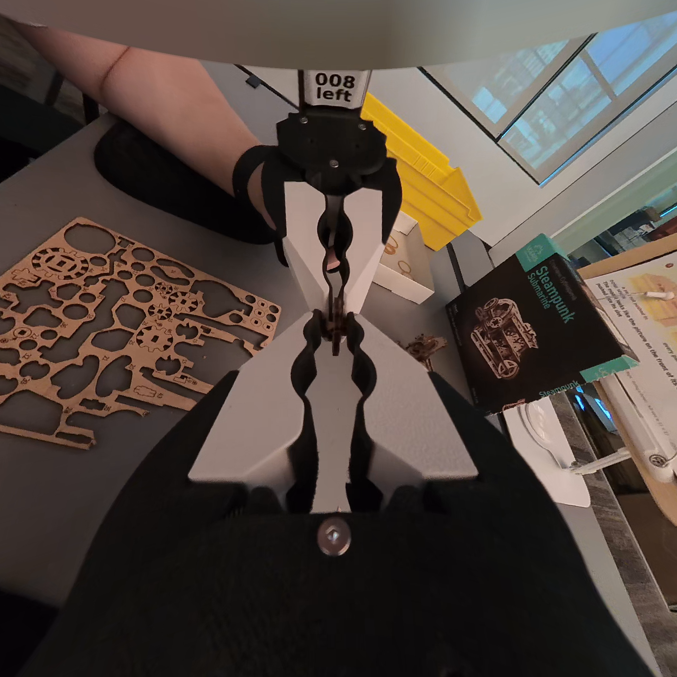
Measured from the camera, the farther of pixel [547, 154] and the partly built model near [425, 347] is pixel [547, 154].
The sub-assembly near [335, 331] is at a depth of 14.4 centimetres.
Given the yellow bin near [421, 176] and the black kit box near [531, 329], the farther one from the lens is the yellow bin.
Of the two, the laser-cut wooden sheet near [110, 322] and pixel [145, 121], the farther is pixel [145, 121].
